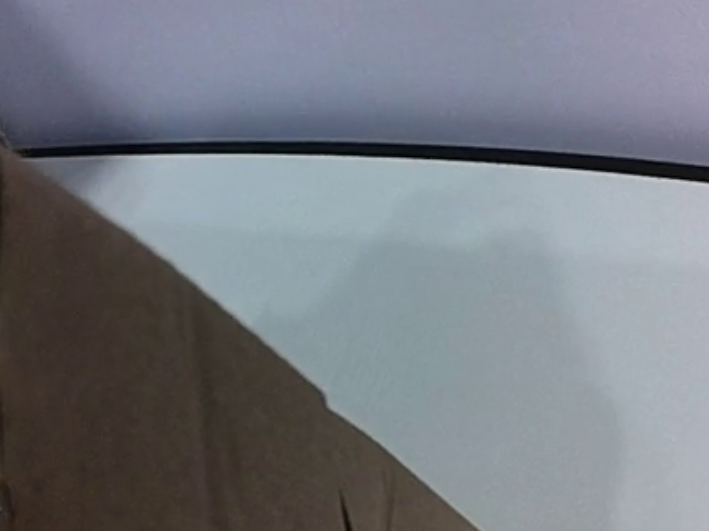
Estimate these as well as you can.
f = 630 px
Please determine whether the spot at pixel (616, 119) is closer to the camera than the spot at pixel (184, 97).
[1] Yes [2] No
1
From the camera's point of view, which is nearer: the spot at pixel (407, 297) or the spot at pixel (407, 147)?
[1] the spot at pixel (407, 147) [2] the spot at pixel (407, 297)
2
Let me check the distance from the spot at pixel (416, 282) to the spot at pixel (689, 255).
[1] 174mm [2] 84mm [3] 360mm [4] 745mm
1
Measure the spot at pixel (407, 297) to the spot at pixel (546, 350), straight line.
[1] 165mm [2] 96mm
2
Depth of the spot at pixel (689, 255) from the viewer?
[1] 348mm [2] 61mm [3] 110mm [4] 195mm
1
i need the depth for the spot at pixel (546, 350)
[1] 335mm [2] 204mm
1
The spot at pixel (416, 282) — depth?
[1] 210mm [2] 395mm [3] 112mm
2
